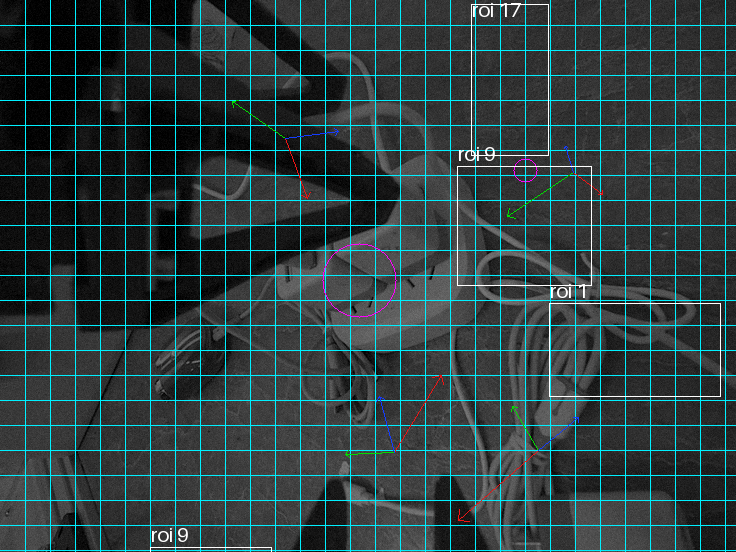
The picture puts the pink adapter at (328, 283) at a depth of 8 inches.
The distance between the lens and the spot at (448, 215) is 8 inches.
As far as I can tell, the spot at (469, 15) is 12 inches from the camera.
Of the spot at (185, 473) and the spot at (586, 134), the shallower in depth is the spot at (586, 134).
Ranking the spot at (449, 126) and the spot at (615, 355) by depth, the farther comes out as the spot at (449, 126).
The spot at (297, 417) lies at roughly 11 inches from the camera.
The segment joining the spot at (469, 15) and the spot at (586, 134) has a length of 6 inches.
